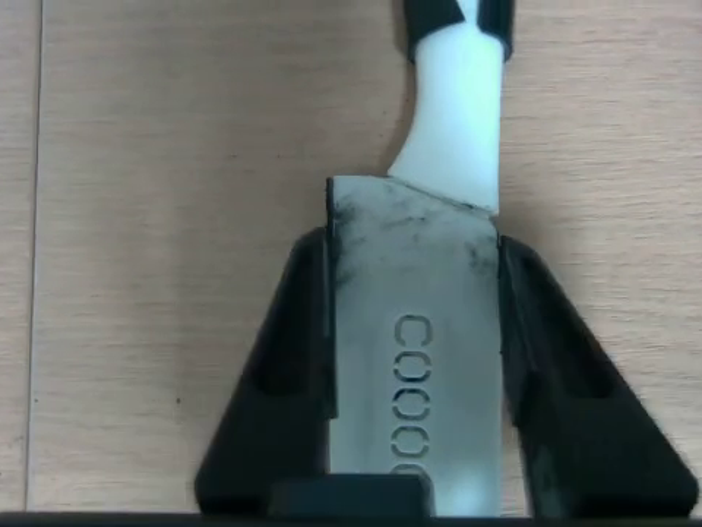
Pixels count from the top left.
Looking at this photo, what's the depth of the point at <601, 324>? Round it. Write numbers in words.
Fourteen centimetres
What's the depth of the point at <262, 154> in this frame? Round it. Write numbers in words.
Fifteen centimetres
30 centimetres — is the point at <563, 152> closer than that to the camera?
Yes
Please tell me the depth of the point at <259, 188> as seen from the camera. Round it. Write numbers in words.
Fifteen centimetres
